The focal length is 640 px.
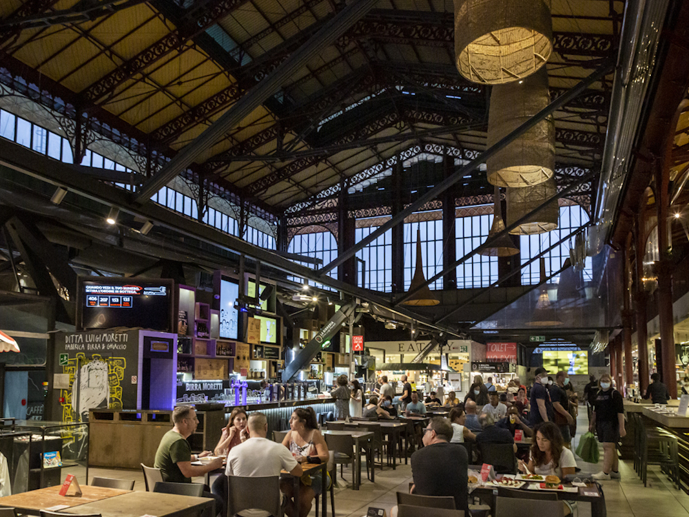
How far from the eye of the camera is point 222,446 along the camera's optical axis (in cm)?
648

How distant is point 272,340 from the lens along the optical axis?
643 inches

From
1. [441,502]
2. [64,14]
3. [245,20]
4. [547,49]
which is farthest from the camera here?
[245,20]

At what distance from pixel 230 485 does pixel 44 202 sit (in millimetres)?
6675

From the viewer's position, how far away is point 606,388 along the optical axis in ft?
29.3

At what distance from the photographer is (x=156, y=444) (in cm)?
931

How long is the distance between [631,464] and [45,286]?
10480 millimetres

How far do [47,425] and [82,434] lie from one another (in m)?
3.45

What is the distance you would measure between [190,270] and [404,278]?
15981 millimetres

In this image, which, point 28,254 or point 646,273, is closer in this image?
point 28,254

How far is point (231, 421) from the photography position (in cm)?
662

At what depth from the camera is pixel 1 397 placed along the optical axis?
482 inches

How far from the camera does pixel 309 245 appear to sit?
1217 inches

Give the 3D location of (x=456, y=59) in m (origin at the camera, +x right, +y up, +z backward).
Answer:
(0.94, 1.67, -5.36)

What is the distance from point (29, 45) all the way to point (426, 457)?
1314cm

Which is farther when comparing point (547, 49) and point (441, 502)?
point (547, 49)

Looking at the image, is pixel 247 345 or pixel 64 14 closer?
pixel 64 14

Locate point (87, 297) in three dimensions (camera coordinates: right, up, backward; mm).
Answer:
(-4326, -658, -10819)

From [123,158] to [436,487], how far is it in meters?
16.4

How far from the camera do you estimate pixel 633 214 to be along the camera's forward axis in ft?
42.3

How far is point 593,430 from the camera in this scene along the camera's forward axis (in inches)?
440

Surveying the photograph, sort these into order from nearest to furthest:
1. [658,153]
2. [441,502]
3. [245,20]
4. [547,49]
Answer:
[441,502], [547,49], [658,153], [245,20]

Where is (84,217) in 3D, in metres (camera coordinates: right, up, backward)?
(-4.15, 0.66, -10.27)
